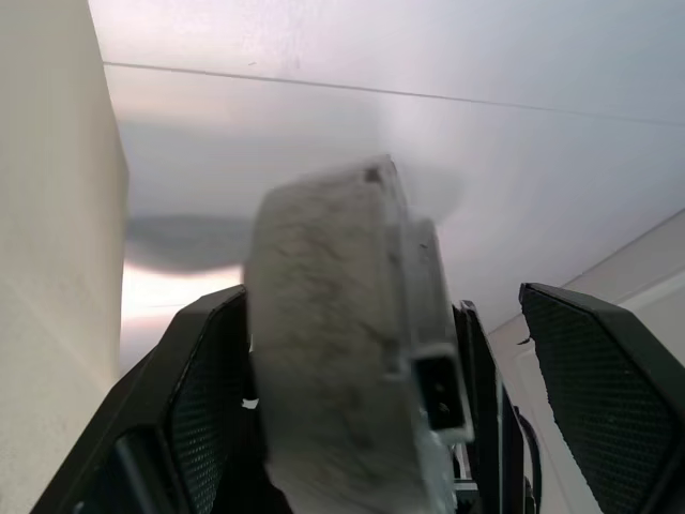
### which is deeper point (398, 393) or point (548, 296)
a) point (398, 393)
b) point (548, 296)
b

### which is deeper point (639, 298) or point (363, 183)
a) point (639, 298)
b) point (363, 183)
a

### Depth to point (588, 323), please.
a) 15 centimetres
b) 8 centimetres
c) 4 centimetres
d) 28 centimetres
b

### How far back from the lens is point (181, 433)?
a) 3 centimetres
b) 6 centimetres
c) 24 centimetres
d) 12 centimetres
b

### How much distance lies between point (363, 183) and point (398, 393), point to point?
a) 6 centimetres
b) 4 centimetres
c) 2 centimetres
d) 3 centimetres
b

### How far back from the lens is point (406, 386)?
a) 7 centimetres
b) 4 centimetres
c) 12 centimetres
d) 3 centimetres
a

### How far off is point (588, 323) from point (639, 298)?
a) 293 centimetres
b) 112 centimetres
c) 181 centimetres
d) 69 centimetres
b

